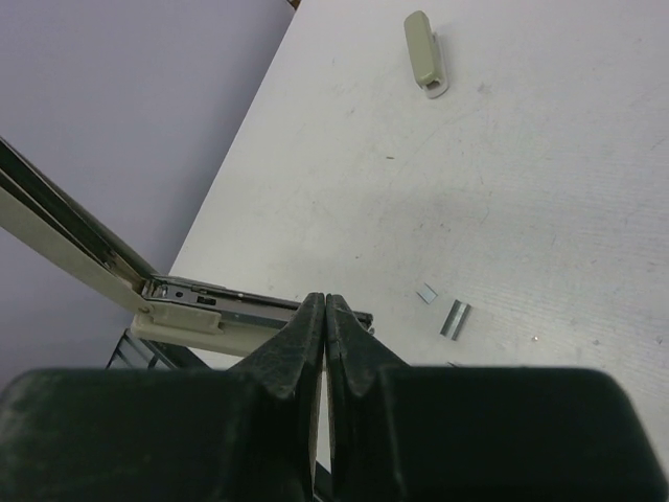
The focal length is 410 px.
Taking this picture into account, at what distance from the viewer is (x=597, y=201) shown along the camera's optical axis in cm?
33.9

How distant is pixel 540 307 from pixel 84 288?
2.347 feet

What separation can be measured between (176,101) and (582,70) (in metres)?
0.654

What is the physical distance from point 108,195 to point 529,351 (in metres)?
0.694

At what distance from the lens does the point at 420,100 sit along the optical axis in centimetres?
51.2

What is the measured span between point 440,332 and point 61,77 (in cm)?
67.7

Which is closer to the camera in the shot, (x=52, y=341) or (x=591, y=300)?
(x=591, y=300)

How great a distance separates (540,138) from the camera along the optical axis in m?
0.391

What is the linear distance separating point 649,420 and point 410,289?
8.40 inches

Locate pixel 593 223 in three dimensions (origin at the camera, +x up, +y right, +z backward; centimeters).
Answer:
(2.2, 21.4, -33.5)

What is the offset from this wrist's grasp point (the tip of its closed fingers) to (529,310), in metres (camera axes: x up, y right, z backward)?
(-0.032, 0.167, -0.192)

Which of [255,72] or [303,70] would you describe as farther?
[255,72]

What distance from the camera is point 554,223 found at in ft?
1.162

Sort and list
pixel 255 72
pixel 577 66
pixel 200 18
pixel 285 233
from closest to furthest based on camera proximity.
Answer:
pixel 577 66, pixel 285 233, pixel 200 18, pixel 255 72

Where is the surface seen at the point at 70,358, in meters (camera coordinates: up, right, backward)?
(-0.193, -0.465, -0.722)

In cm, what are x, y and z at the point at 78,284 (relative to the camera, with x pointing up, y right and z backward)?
(-6.2, -44.0, -70.9)

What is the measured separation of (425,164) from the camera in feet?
1.535

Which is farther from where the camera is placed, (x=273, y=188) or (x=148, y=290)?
(x=273, y=188)

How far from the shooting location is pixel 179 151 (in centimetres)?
78.1

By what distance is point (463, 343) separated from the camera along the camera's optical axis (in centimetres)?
36.6

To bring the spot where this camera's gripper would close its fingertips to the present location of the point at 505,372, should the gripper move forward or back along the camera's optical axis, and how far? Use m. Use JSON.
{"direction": "back", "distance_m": 0.115}

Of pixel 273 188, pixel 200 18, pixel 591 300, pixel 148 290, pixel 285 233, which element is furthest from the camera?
pixel 200 18

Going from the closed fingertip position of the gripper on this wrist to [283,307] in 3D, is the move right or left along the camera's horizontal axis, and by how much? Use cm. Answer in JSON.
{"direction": "left", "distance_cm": 2.6}

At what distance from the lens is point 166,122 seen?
2.476ft

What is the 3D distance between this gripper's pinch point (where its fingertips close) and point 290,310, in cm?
10.5

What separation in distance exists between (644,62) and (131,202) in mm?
748

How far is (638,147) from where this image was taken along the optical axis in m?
0.334
